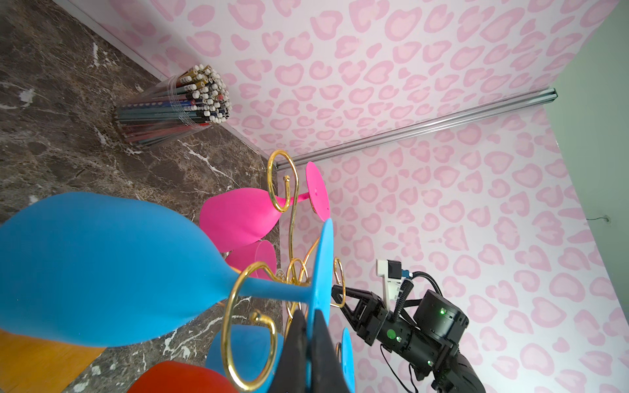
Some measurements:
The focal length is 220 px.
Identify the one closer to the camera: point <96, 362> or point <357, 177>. Point <96, 362>.
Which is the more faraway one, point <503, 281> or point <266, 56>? Point <503, 281>.
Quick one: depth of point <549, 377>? 59 cm.
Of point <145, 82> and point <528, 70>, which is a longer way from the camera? Point <528, 70>.
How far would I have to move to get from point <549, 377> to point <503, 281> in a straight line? 23 cm.
